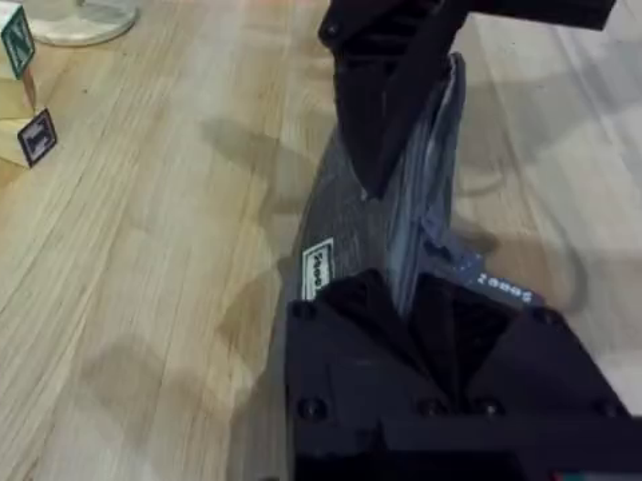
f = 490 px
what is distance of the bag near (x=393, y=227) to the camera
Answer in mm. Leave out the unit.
196
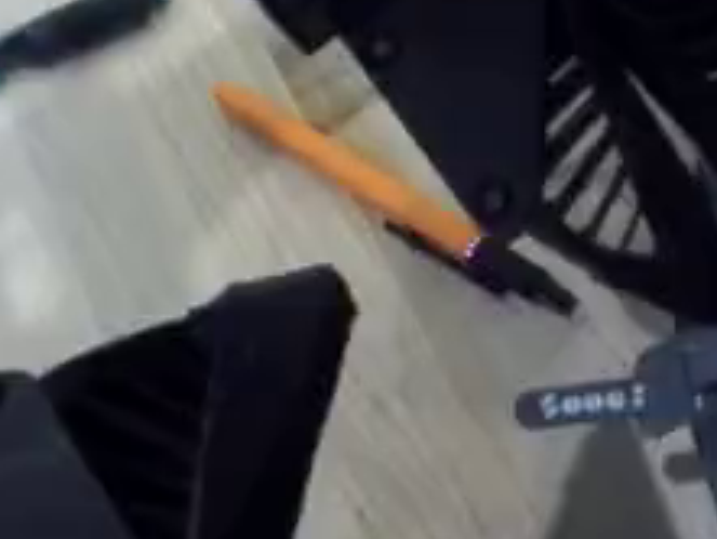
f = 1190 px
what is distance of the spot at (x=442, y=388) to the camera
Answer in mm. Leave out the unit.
342
